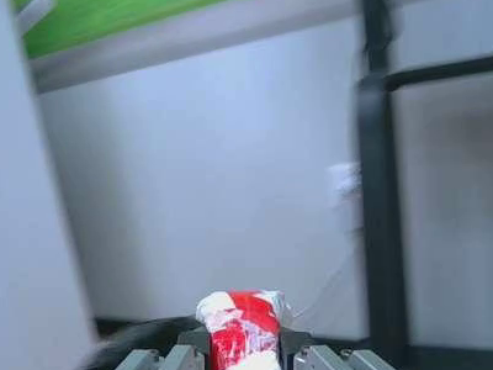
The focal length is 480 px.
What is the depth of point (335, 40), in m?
0.76
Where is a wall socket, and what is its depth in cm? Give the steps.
Pixel: (344, 175)
Endpoints: (344, 163), (347, 231)
Span in the image = √((347 - 344)² + (231 - 163)²) = 68 px
True span ≈ 12.0 cm
Depth = focal length × true span / span in the image = 480 × 12.0 / 68 = 84.7 cm
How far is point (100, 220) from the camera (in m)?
1.12
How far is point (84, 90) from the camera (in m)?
1.02
